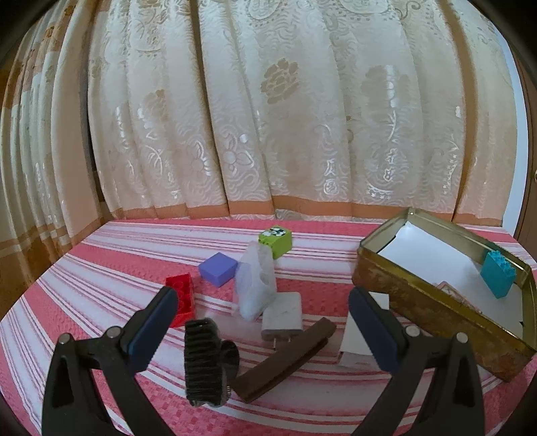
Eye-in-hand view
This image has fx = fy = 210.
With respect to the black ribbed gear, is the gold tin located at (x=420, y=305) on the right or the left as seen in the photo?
Right.
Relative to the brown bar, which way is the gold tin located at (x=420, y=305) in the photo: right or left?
Right.
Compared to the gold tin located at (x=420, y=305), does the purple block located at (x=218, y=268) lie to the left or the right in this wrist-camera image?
Left.
